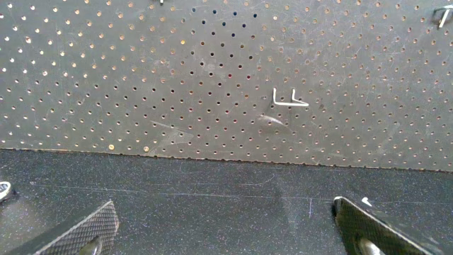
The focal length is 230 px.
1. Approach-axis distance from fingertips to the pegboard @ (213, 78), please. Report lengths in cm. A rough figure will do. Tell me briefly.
The approach depth from the fingertips to the pegboard @ (213, 78) is about 24 centimeters.
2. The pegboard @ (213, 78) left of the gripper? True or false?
true
